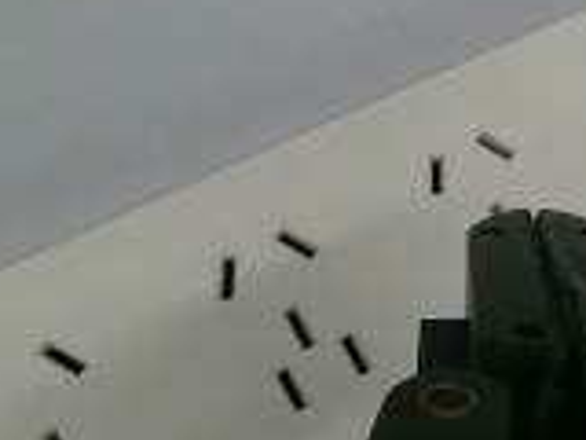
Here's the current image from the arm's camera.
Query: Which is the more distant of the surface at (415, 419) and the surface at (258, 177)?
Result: The surface at (258, 177) is deeper.
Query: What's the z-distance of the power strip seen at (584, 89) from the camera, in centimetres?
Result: 16.1 centimeters from the camera.
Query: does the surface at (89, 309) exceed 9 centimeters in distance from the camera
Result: yes
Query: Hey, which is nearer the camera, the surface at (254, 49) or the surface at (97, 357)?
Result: The surface at (97, 357) is closest.
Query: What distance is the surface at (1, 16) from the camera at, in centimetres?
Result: It's roughly 19.8 centimeters from the lens.
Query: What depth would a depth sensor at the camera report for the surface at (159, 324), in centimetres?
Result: Approximately 14.8 centimeters.
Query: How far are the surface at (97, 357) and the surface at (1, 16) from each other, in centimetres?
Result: Around 9.0 centimeters, point to point.
